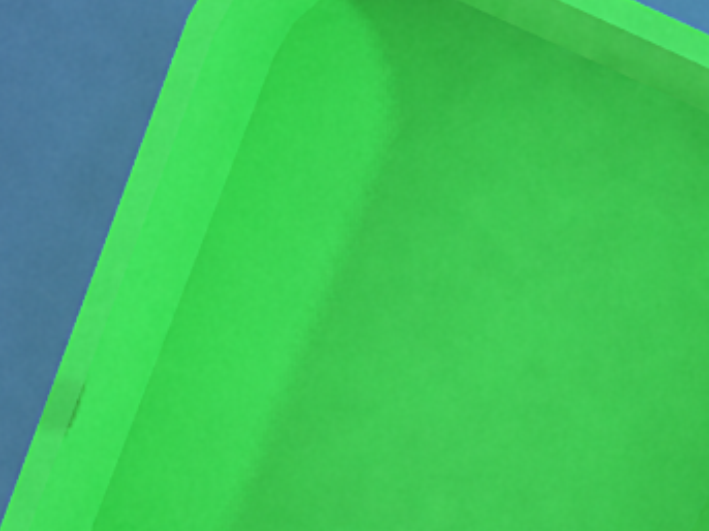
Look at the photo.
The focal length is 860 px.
[request] i need the depth for the bin at (472, 323)
[reply] Approximately 27.1 cm.
[request] Please report the distance between the lens and the spot at (364, 102).
[reply] 26.5 cm, roughly.
[request] Estimate depth: the spot at (120, 333).
[reply] I'd estimate 23.2 cm.
[request] How distant is the spot at (366, 449) from the bin at (472, 323)?
[reply] About 5.4 cm.
[request] From this vantage point, how far off is the spot at (337, 96)?
[reply] Close to 26.5 cm.
[request] what depth is the spot at (484, 308) at
[reply] The camera is 27.0 cm from the spot at (484, 308).
[request] How far does the camera sit from the spot at (472, 87)?
[reply] The spot at (472, 87) sits about 26.0 cm away.
